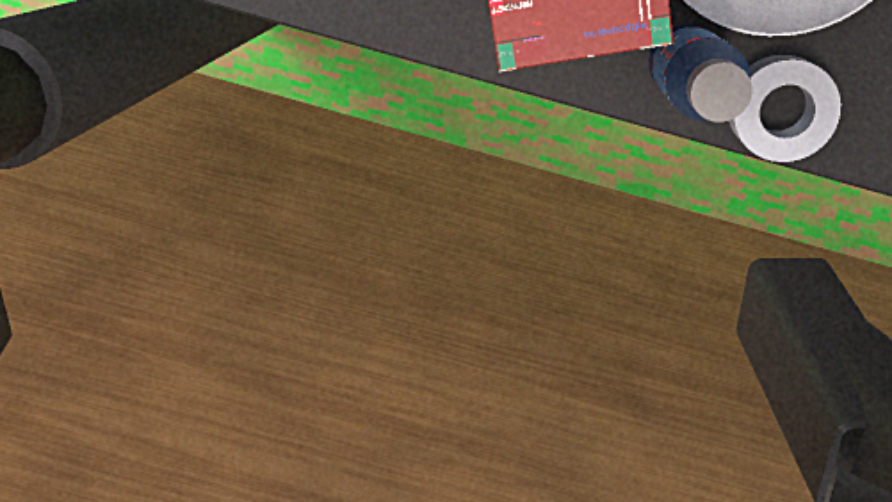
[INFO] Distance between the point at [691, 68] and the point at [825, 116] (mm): 119 mm
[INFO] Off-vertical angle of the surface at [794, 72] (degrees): 90°
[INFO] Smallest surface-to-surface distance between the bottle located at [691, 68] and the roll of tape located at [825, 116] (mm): 11 mm
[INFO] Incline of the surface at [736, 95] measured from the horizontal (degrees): 0°
